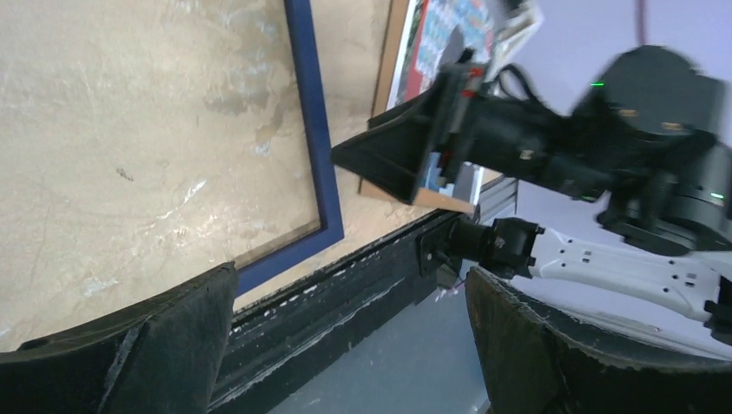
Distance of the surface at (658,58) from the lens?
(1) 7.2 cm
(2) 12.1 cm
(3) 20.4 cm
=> (3)
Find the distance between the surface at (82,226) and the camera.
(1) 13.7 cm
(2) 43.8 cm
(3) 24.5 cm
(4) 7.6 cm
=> (3)
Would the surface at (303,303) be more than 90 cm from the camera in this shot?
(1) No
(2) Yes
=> (1)
